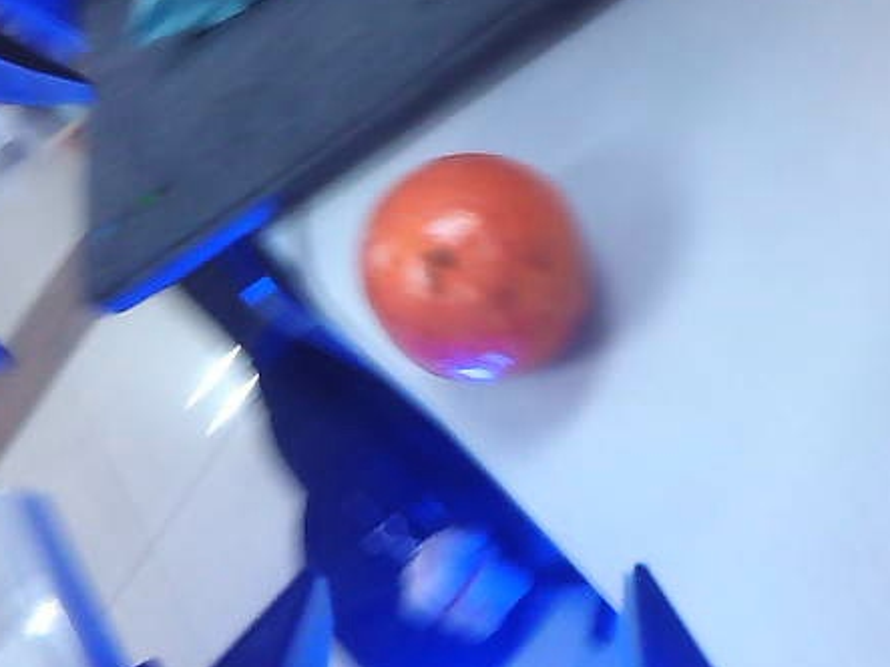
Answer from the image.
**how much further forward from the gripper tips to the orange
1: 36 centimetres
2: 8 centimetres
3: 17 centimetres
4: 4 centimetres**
3

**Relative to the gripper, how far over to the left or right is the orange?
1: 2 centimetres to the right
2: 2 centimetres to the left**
2

